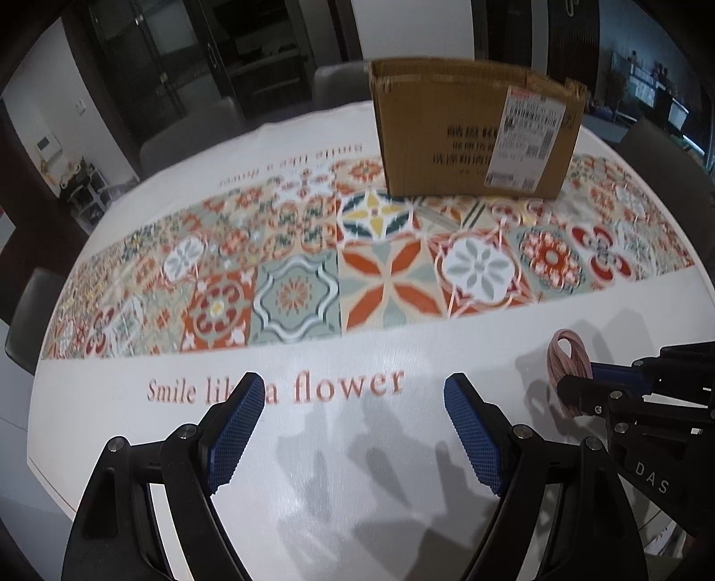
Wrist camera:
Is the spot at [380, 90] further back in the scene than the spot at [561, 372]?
yes
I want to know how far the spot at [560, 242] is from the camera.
The depth is 23.7 cm.
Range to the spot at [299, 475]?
17.3 cm or so.
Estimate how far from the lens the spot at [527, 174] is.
The spot at [527, 174] sits about 24.6 cm away.
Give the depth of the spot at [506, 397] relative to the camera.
I'd estimate 17.6 cm.
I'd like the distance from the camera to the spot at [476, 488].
About 14.7 cm.
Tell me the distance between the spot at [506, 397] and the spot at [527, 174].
Roughly 24.6 cm in a straight line.
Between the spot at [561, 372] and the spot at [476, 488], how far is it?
Roughly 9.9 cm in a straight line.
